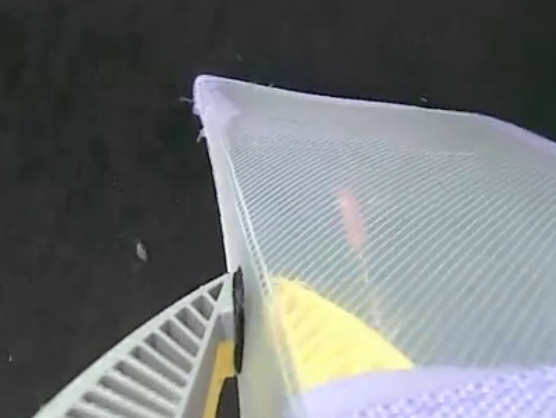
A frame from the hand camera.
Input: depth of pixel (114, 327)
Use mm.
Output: 282 mm.
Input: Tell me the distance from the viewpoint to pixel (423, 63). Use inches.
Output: 10.8 in.
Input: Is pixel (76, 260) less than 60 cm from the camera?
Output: Yes.
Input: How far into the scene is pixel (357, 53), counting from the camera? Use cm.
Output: 27.3 cm.
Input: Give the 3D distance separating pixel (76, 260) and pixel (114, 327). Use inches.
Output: 1.3 in.
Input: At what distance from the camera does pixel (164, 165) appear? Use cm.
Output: 27.6 cm.
